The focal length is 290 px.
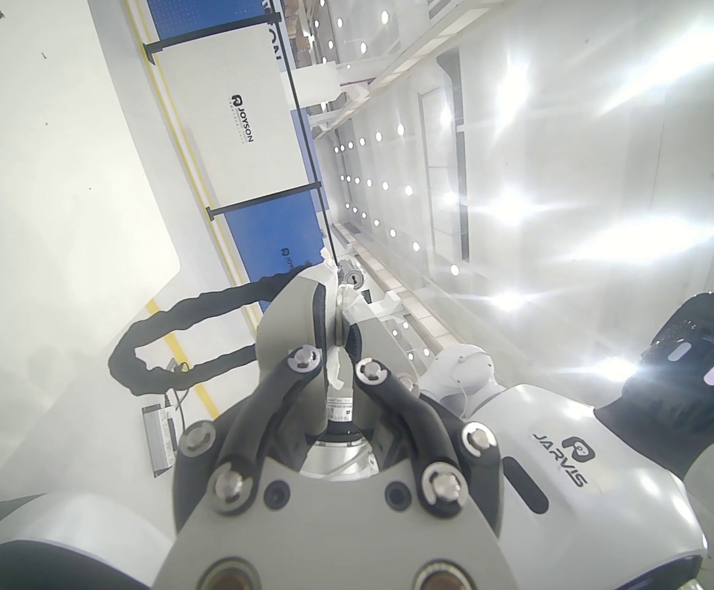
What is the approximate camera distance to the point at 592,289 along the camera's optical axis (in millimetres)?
3748

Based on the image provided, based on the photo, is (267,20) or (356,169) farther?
(356,169)

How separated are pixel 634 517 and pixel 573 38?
15.864 ft

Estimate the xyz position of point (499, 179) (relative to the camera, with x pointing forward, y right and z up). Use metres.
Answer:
(4.557, 2.233, 1.799)

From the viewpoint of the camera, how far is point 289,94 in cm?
251.4

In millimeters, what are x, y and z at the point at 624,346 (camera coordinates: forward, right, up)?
(3553, 3338, -647)

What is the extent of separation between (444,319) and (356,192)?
398.2 centimetres

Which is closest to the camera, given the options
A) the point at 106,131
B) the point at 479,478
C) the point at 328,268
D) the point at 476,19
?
the point at 479,478

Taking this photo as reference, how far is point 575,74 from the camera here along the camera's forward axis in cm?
324.9

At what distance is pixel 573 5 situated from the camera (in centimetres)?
300.1

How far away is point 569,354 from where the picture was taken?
4251mm

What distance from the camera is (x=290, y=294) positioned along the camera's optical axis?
11.0cm

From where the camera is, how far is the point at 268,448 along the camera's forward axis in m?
0.068

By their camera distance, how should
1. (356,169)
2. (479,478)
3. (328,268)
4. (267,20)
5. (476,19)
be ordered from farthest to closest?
(356,169) → (476,19) → (267,20) → (328,268) → (479,478)

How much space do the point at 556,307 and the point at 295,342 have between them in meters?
5.110

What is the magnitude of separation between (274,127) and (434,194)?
4.117m

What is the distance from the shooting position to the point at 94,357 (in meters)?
0.317

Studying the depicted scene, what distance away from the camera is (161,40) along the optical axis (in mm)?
2134

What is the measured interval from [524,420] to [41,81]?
0.767 m

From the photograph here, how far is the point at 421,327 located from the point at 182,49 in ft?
19.172

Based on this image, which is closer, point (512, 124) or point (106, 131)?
point (106, 131)

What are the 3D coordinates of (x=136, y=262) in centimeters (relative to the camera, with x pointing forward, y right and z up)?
(45.1, -36.9, 5.4)

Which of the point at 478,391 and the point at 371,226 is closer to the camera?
the point at 478,391
